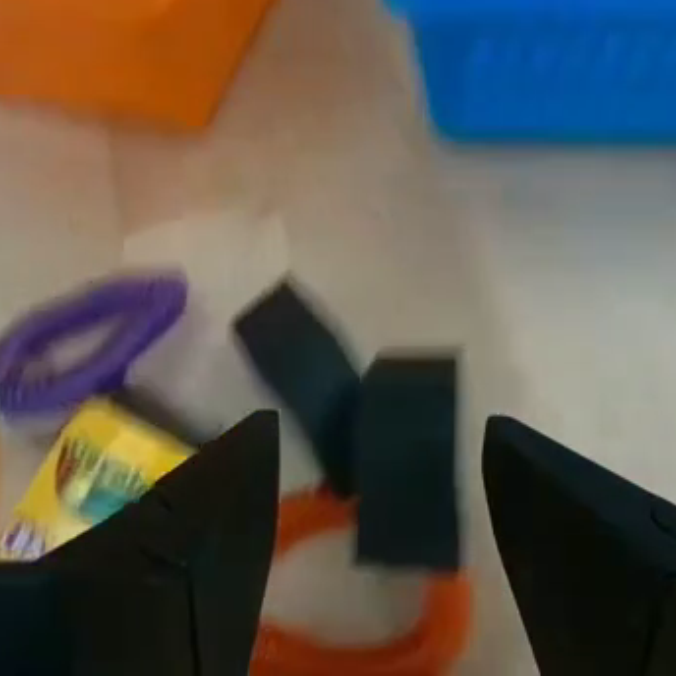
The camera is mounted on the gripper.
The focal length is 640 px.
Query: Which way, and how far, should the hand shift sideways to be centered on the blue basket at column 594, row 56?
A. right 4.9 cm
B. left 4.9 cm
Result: A. right 4.9 cm
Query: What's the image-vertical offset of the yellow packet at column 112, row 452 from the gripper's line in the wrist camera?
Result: Down 1.8 cm.
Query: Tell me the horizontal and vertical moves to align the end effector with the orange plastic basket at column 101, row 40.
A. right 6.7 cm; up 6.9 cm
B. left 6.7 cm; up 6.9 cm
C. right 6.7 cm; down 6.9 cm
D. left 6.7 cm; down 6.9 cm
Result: B. left 6.7 cm; up 6.9 cm
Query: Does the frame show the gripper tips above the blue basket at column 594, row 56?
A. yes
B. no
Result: B. no
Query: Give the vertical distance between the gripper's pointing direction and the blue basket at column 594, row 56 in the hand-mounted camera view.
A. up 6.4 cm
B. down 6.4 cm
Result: A. up 6.4 cm
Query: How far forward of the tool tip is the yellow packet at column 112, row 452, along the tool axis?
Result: 2.5 cm.
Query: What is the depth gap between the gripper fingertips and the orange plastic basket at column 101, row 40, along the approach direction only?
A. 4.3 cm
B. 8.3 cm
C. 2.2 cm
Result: B. 8.3 cm
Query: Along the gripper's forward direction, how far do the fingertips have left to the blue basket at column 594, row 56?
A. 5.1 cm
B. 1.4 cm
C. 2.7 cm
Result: A. 5.1 cm
